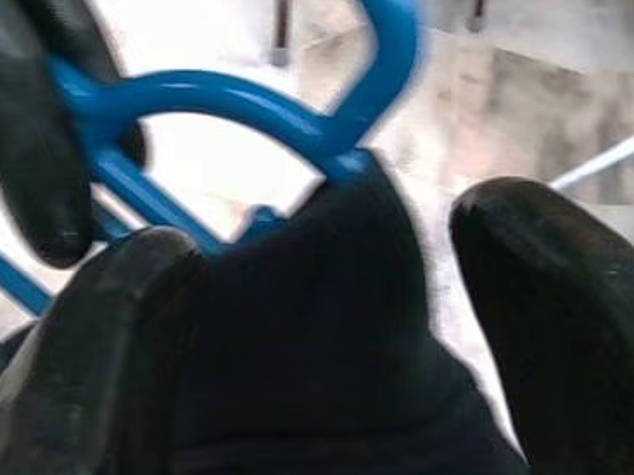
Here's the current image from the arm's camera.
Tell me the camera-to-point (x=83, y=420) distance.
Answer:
5.8 cm.
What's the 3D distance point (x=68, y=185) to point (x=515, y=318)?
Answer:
7.7 cm.
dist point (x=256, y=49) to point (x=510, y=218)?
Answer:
104.9 cm.
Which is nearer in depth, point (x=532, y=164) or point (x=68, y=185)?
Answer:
Point (x=68, y=185).
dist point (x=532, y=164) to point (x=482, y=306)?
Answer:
122.0 cm.
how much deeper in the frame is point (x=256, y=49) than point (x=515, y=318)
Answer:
100.2 cm.
